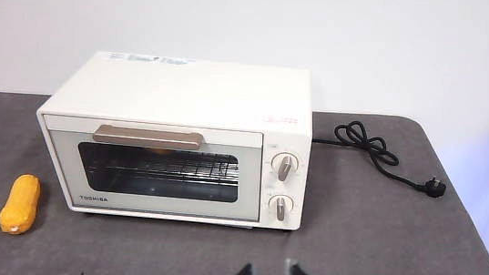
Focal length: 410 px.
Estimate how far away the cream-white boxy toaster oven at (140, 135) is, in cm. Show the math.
True size ≈ 35.7 cm
Endpoints: (41, 127), (309, 151)
Size in pixels = √((309 - 41)² + (151 - 127)²) = 269 px
Distance = focal length · true size / size in pixels = 410 · 35.7 / 269 = 54.4 cm
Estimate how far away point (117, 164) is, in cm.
60.1
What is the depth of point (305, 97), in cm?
61.7
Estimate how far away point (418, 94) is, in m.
1.00
